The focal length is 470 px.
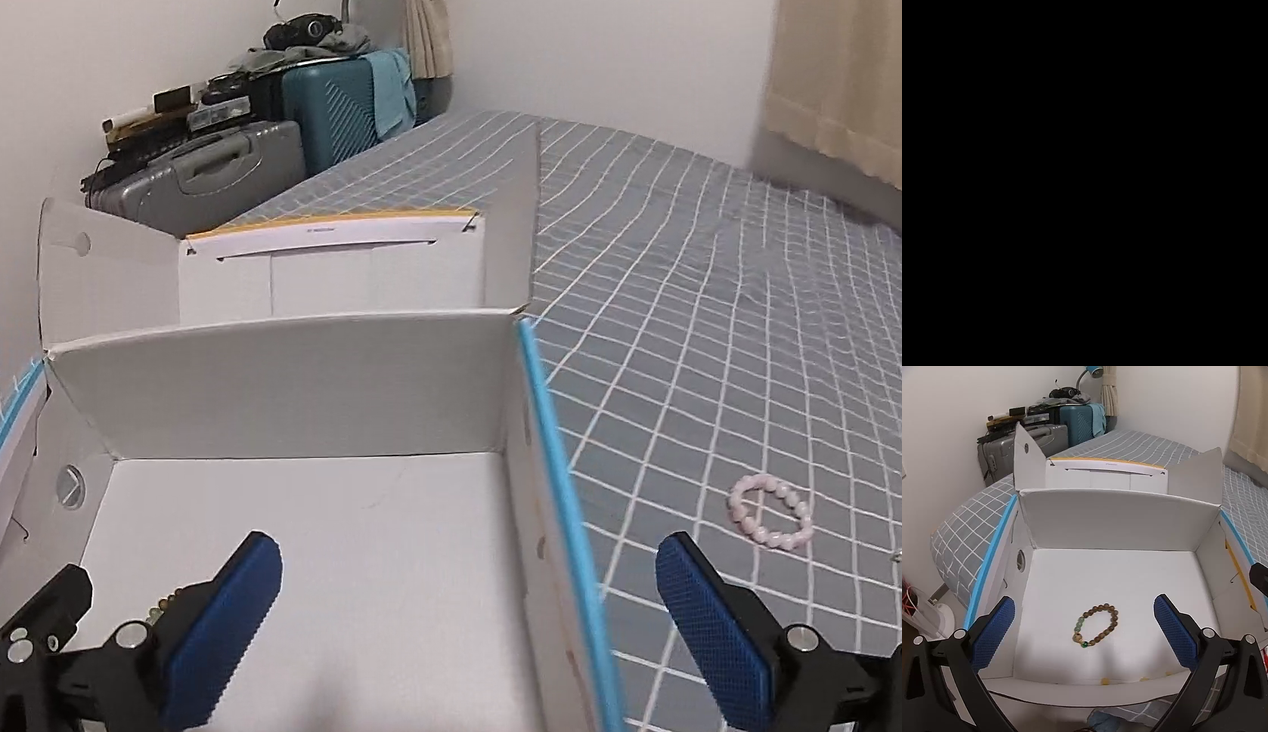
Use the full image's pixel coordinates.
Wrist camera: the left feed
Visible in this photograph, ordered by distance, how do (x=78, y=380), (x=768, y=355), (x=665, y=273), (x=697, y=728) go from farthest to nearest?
(x=665, y=273) → (x=768, y=355) → (x=78, y=380) → (x=697, y=728)

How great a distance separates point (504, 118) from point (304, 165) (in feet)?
1.74

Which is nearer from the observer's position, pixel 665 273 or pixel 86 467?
pixel 86 467

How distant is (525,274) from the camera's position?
10.15 inches

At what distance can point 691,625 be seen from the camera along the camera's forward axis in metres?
0.08

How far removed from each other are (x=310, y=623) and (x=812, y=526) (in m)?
0.37

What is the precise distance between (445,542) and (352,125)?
1023 mm

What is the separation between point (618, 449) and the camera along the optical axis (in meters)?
0.33

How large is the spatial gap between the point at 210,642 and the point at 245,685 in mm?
200

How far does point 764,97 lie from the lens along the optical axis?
78.0cm

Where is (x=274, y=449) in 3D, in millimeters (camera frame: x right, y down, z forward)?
(-128, 58, 315)

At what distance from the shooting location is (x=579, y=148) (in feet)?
3.13

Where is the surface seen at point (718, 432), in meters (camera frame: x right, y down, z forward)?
(0.229, 0.053, 0.350)

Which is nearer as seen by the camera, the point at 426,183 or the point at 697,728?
the point at 697,728

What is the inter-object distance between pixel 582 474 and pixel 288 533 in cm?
20.8

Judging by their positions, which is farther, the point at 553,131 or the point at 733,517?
the point at 553,131

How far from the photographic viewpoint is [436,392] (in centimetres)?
28.7

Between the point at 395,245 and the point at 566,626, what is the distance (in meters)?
0.40

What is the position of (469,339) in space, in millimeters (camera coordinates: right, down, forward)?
(11, -15, 261)

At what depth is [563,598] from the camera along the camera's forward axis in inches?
6.17

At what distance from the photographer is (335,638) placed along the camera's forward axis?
0.744ft

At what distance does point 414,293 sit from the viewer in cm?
47.4

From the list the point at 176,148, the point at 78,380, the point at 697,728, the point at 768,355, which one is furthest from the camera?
the point at 176,148
